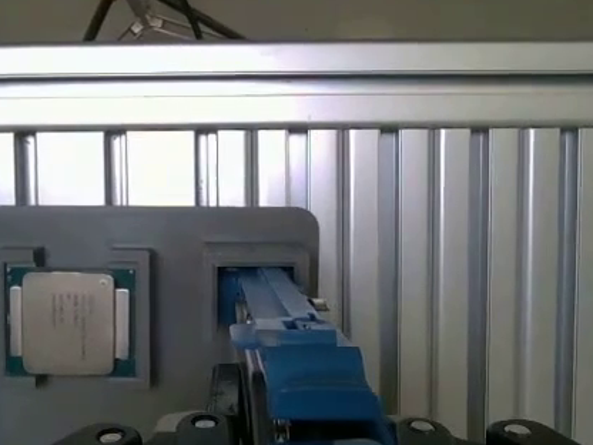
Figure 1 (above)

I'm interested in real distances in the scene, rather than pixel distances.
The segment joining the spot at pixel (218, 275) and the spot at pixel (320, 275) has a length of 2 inches.
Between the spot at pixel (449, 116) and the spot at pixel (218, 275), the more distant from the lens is the spot at pixel (449, 116).
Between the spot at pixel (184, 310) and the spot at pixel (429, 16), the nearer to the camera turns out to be the spot at pixel (184, 310).
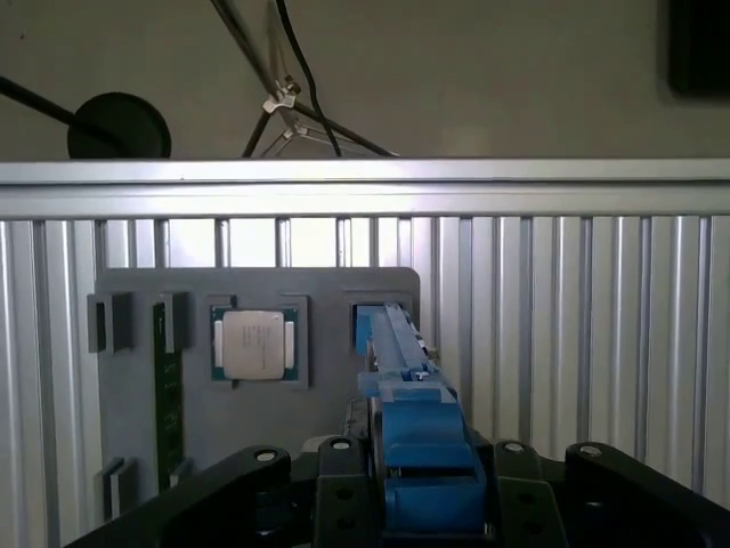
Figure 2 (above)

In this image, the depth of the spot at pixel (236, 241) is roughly 12 inches.
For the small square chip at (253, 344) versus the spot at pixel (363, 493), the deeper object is the small square chip at (253, 344).
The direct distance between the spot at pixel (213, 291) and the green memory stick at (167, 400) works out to 3 inches.
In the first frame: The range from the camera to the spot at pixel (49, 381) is 9 inches.
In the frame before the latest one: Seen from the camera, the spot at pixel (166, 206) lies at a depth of 9 inches.
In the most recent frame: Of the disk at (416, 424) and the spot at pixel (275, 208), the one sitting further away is the spot at pixel (275, 208).
